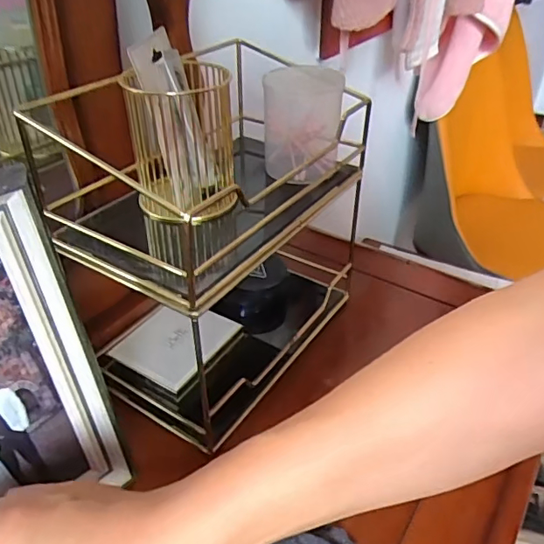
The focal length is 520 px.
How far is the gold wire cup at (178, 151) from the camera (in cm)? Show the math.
Edge pixels: (180, 59), (210, 219)
Real size: about 12.4 cm
Apparent size = sqrt((210 - 180)^2 + (219 - 59)^2) = 163 px
Depth = focal length * real size / apparent size = 520 * 12.4 / 163 = 39.6 cm
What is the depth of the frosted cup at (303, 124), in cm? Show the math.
Edge pixels: (303, 65), (303, 183)
Real size: about 10.4 cm
Apparent size = 183 - 65 = 118 px
Depth = focal length * real size / apparent size = 520 * 10.4 / 118 = 45.8 cm
